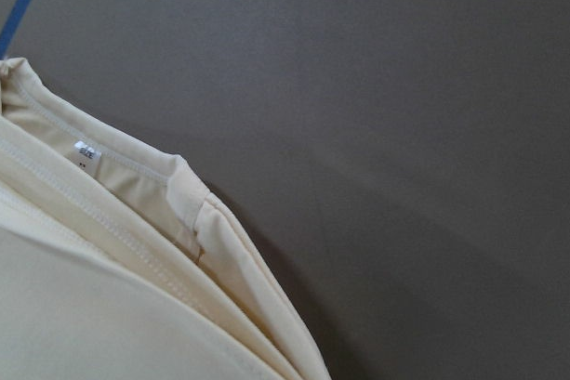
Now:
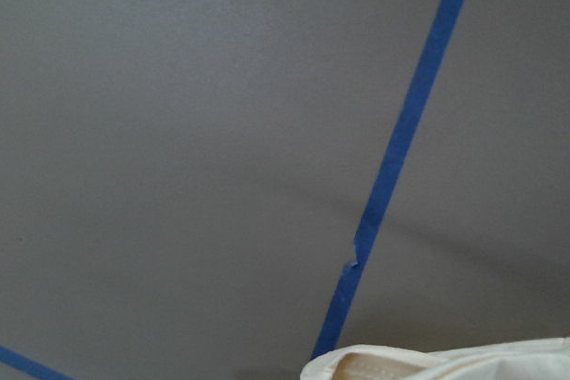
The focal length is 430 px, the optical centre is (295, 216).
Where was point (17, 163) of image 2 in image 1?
out of view
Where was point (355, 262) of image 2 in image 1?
out of view
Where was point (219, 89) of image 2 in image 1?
out of view
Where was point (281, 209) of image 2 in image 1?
out of view
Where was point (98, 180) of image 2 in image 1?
out of view
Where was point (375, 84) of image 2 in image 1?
out of view
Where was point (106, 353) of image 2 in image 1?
out of view
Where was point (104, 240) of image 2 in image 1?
out of view
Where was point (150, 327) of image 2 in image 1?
out of view
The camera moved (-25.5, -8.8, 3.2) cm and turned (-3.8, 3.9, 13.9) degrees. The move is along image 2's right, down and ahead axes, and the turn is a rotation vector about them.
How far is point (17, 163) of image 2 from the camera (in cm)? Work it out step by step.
Same point in image 1: out of view, so can't triangulate
Estimated depth ≈ 24.6 cm
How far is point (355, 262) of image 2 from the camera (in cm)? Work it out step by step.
Same point in image 1: out of view, so can't triangulate
Estimated depth ≈ 21.3 cm
